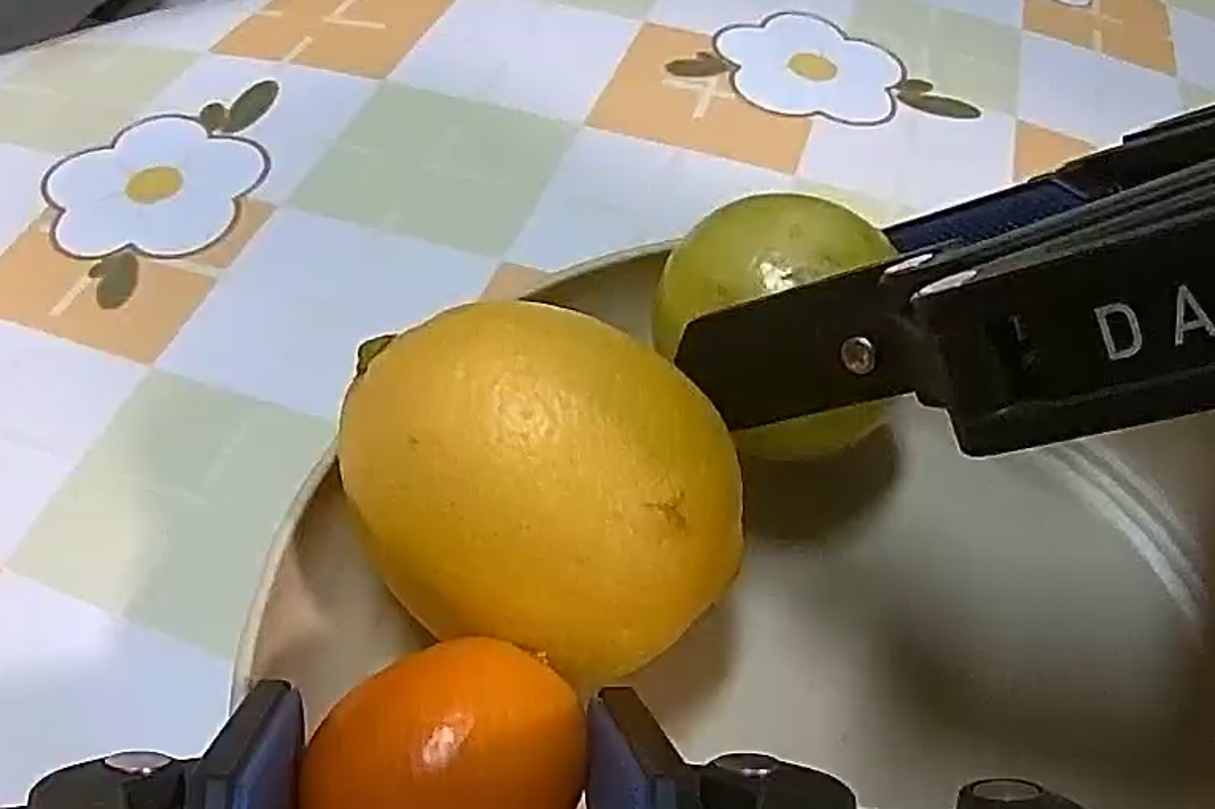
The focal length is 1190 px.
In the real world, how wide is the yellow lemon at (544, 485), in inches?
2.3in.

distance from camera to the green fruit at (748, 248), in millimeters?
198mm.

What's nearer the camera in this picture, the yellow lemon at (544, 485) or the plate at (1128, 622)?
The yellow lemon.

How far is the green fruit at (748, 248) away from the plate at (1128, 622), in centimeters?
10.3cm.

